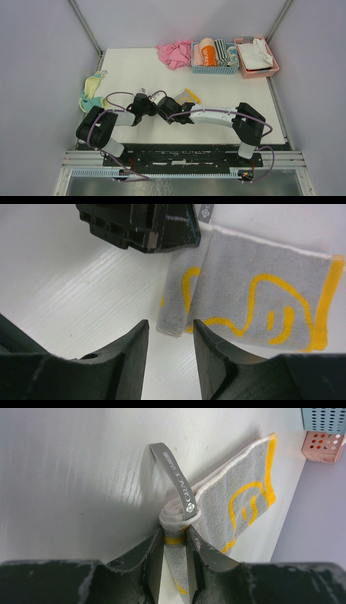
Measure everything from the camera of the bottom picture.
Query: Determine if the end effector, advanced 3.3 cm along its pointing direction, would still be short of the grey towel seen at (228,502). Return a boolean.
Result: true
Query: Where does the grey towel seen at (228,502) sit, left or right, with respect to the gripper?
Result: right
